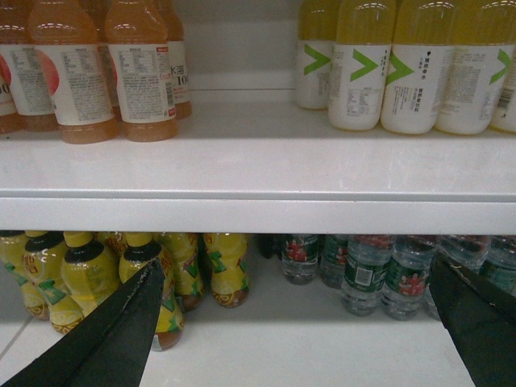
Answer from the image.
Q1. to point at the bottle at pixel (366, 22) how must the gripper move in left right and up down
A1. Right: 0.104 m, up: 0.059 m

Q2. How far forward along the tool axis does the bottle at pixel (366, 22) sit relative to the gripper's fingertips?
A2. 0.326 m

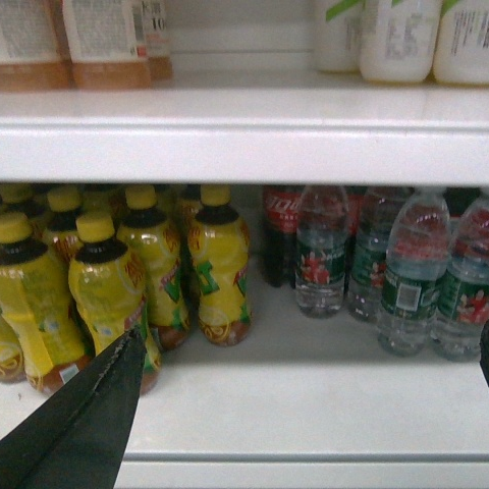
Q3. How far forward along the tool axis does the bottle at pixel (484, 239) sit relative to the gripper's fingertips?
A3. 0.279 m

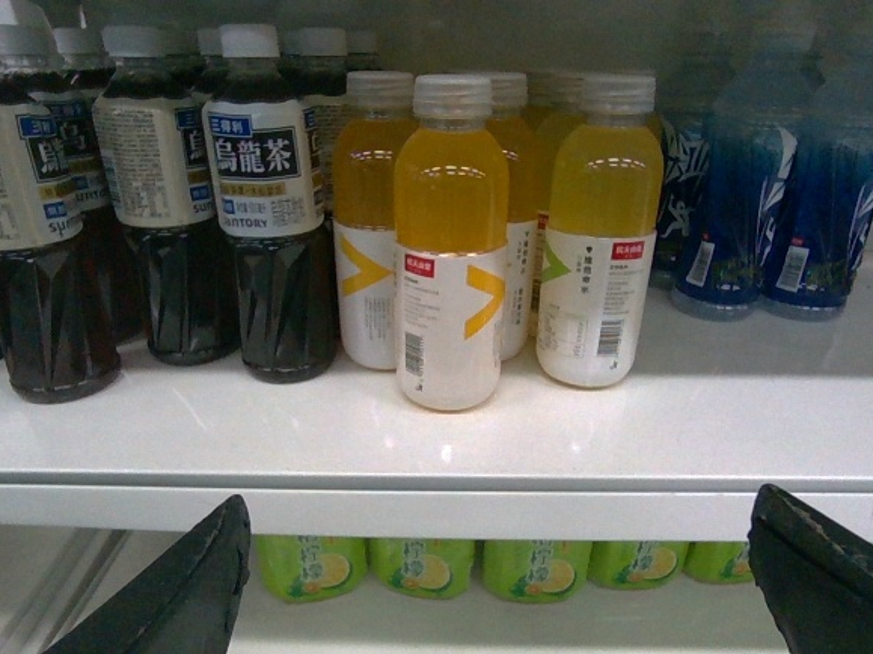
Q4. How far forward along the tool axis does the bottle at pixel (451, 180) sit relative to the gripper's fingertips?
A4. 0.244 m

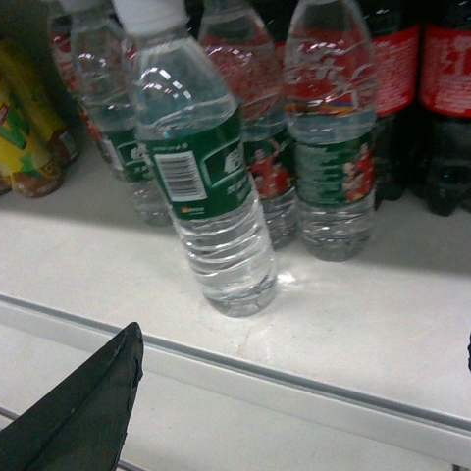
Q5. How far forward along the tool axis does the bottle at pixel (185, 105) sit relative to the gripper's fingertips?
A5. 0.135 m

